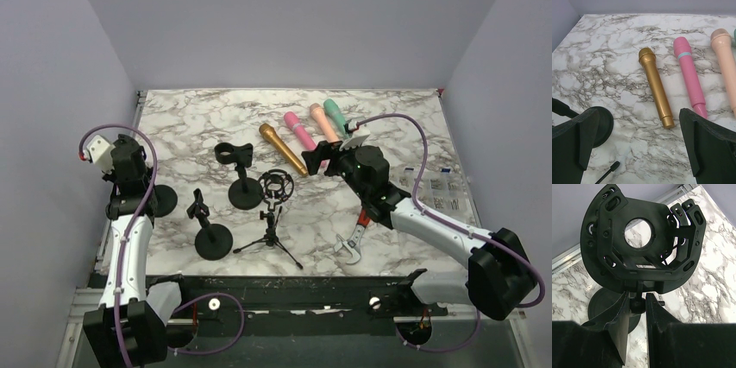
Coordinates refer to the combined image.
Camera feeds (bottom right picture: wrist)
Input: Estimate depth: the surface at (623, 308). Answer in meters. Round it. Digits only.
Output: 0.10
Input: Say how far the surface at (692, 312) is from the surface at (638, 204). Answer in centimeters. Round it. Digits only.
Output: 31
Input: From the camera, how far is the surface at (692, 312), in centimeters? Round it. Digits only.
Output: 38
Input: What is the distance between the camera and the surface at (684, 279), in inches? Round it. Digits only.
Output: 6
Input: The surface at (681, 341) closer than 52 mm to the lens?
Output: yes
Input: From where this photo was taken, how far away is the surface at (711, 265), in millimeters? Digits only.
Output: 433
